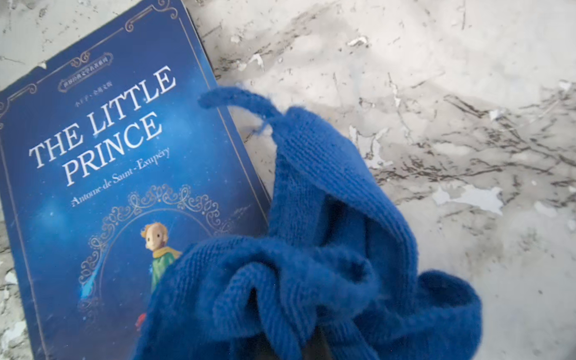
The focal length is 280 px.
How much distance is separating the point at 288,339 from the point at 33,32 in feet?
0.84

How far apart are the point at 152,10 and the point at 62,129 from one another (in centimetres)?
8.5

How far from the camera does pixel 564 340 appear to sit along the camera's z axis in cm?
13.3

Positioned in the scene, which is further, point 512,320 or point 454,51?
point 454,51

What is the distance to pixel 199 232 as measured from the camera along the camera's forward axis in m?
0.14

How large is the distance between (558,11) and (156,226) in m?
0.24

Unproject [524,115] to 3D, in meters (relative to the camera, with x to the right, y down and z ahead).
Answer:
(0.124, -0.032, 0.149)

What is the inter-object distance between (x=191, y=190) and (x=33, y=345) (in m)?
0.11

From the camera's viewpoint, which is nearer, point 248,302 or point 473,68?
point 248,302

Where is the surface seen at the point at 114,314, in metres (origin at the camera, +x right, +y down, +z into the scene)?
(-0.087, 0.063, 0.143)

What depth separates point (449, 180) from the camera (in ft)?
0.49

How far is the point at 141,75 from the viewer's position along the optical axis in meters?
0.16

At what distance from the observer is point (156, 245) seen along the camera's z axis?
146 millimetres

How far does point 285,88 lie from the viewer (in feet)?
0.54

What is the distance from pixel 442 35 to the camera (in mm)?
161

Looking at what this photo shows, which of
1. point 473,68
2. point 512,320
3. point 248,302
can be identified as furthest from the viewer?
point 473,68

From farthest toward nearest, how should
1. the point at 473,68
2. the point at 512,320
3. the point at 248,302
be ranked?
1. the point at 473,68
2. the point at 512,320
3. the point at 248,302

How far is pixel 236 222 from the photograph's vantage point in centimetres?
14.1

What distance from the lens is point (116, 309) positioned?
14.4 centimetres

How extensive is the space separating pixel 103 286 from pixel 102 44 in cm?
13.1

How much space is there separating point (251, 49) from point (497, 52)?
0.456ft

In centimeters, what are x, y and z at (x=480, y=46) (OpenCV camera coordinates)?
(10.8, -6.9, 15.7)
